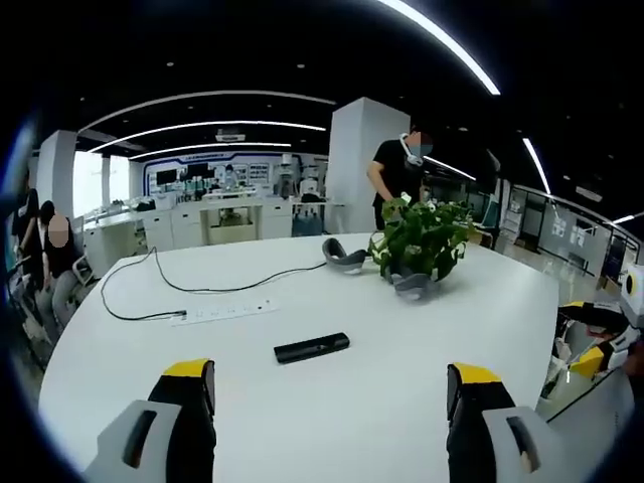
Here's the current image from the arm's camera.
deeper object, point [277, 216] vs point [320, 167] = point [320, 167]
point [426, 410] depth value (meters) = 0.25
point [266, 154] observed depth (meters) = 4.28
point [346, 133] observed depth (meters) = 2.85
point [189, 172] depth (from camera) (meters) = 3.52
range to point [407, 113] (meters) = 2.75
